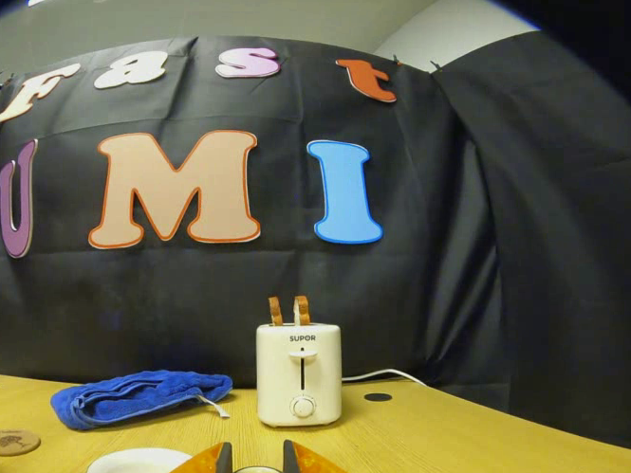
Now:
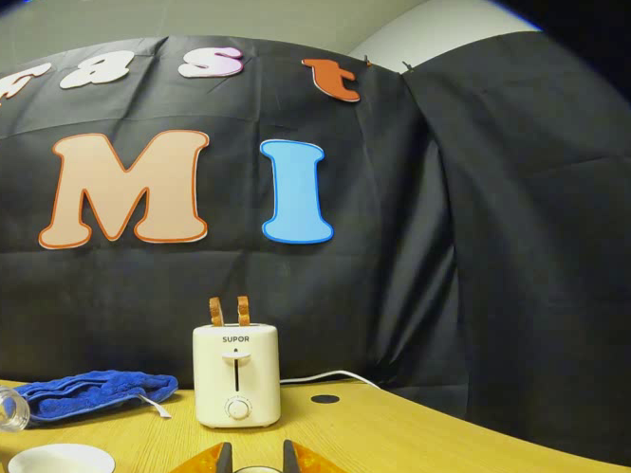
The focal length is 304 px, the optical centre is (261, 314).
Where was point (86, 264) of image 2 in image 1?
[139, 264]
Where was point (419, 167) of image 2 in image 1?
[459, 166]
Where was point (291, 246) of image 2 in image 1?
[343, 246]
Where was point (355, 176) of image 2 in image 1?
[400, 176]
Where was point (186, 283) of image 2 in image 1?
[241, 283]
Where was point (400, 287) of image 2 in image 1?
[447, 287]
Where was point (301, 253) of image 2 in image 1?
[352, 253]
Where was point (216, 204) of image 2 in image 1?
[268, 204]
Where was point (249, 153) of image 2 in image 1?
[296, 153]
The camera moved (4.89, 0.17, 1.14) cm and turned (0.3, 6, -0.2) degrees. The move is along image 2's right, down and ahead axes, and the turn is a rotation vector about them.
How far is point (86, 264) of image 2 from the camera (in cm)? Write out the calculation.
In image 1: (139, 264)
Lens distortion: too large to triangulate
Depth ≈ 58.3 cm
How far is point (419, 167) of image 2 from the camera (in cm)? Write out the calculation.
In image 1: (459, 166)
Lens distortion: too large to triangulate
Depth ≈ 68.5 cm
